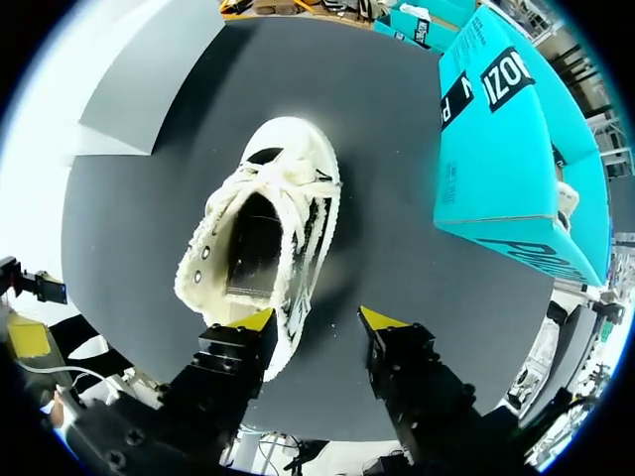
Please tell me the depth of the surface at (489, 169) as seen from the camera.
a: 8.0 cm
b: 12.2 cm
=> b
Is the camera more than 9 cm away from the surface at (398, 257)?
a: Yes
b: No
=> a
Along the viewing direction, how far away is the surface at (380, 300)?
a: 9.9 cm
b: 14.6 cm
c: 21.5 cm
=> c
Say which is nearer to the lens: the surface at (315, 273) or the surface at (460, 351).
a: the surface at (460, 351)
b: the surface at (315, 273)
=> b
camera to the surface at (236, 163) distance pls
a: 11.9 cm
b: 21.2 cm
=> b
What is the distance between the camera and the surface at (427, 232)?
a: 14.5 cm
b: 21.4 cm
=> b
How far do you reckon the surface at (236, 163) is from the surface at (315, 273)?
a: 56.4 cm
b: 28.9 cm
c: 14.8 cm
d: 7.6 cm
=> c
